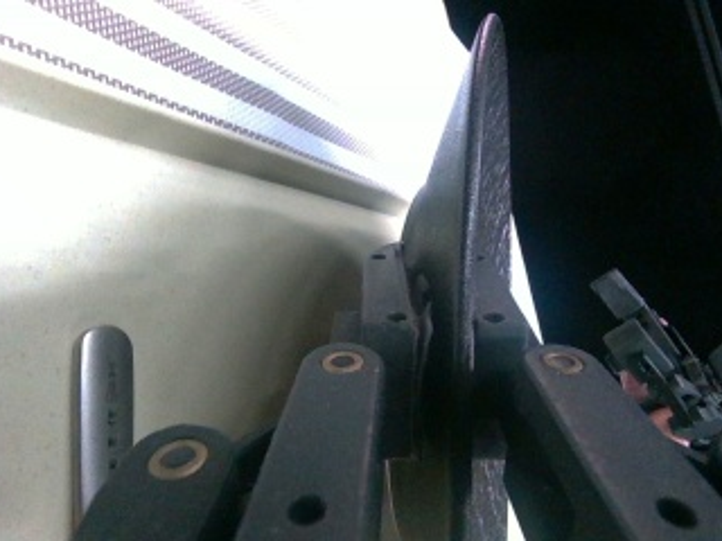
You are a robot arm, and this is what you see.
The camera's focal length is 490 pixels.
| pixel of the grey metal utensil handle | <104, 406> |
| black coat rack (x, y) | No black coat rack in this image. |
